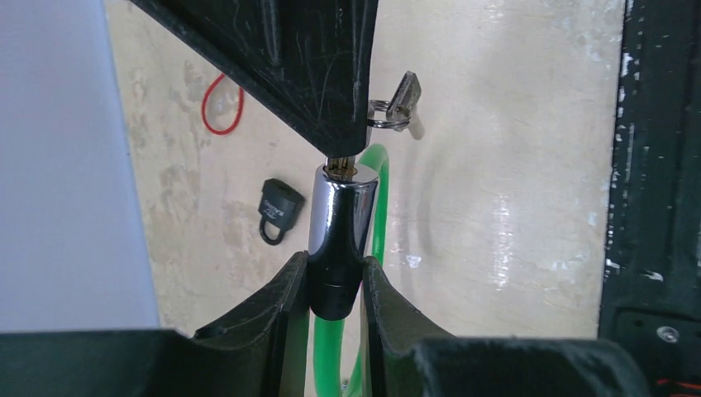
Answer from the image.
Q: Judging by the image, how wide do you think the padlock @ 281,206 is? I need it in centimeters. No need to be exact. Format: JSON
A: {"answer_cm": 5}
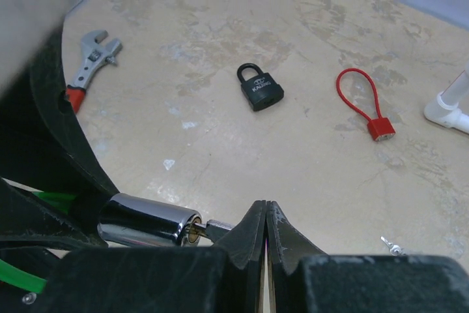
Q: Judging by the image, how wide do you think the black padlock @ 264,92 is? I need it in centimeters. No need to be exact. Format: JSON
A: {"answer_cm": 5}
